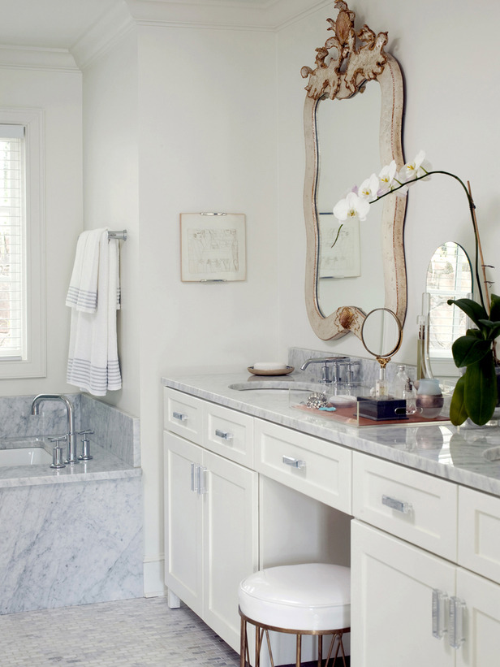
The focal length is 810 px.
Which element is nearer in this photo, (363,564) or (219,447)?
(363,564)

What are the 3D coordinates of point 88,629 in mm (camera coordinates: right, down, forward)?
(-620, 1137, 3100)

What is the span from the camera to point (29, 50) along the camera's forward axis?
411 cm

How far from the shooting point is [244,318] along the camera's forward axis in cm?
362

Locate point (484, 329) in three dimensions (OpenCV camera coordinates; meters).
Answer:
(0.57, -0.01, 1.97)

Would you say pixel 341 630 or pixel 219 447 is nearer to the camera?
pixel 341 630

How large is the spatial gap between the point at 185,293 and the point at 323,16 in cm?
126

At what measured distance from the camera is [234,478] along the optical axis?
265 centimetres

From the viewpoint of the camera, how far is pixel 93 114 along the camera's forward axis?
4070 millimetres

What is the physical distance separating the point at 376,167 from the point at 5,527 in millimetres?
2028

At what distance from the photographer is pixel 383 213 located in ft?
9.08

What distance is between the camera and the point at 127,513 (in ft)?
11.3

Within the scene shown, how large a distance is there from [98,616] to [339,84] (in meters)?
2.28

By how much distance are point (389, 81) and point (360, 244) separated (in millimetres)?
577

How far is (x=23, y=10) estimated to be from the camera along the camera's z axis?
11.7 feet

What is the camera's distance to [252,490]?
99.3 inches

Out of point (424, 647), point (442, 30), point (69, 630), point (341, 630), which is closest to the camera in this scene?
point (424, 647)

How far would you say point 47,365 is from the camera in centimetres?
428

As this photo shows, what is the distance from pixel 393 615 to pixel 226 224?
211 cm

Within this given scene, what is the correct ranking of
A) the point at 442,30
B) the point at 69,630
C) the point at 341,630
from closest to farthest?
1. the point at 341,630
2. the point at 442,30
3. the point at 69,630

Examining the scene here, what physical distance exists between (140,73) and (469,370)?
2137mm

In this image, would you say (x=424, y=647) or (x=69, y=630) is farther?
(x=69, y=630)

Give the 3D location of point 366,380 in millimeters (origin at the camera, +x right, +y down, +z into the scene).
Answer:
(426, 172, 2943)
